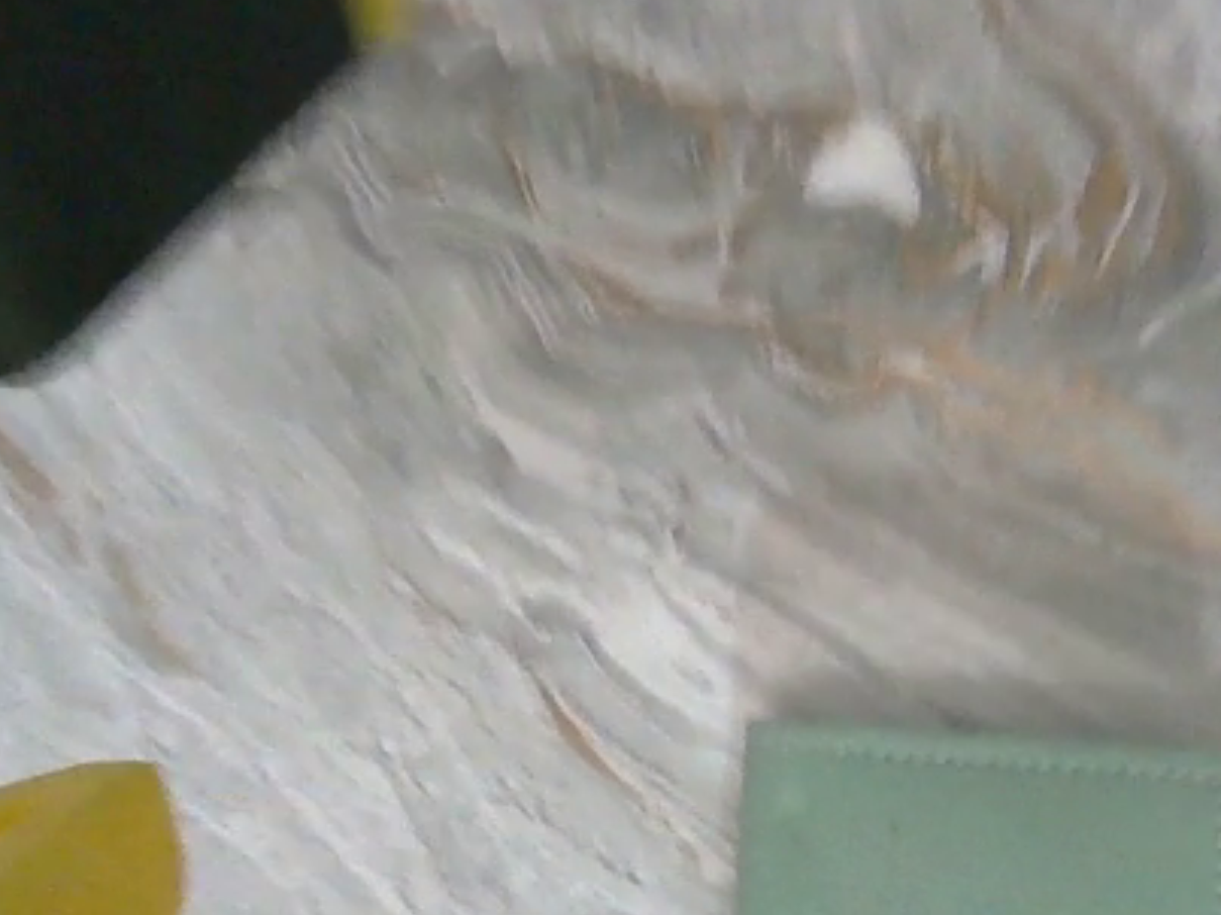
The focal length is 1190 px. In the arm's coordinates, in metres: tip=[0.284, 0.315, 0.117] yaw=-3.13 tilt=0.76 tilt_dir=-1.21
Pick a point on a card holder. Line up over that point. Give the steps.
Card holder: pixel (995, 913)
Where the gripper would land: (913, 743)
Gap right in the image ~ 0.012 m
Gap up in the image ~ -0.025 m
Image right, in the arm's axes = (cos(yaw), sin(yaw)) = (cos(-3.13), sin(-3.13)) = (-1.000, -0.012)
Image up, in the arm's axes = (-sin(yaw), cos(yaw)) = (0.012, -1.000)
Move = gap right * image right + gap up * image up = 0.012 * (-1.000, -0.012) + (-0.025) * (0.012, -1.000) = (-0.012, 0.025) m
New position = tip + move = (0.284, 0.315) + (-0.012, 0.025) = (0.272, 0.340) m
Distance to move = sqrt((-0.012)**2 + 0.025**2) = 0.028 m
Lined up already (within 0.02 m)? 0.028 >= 0.02, so no
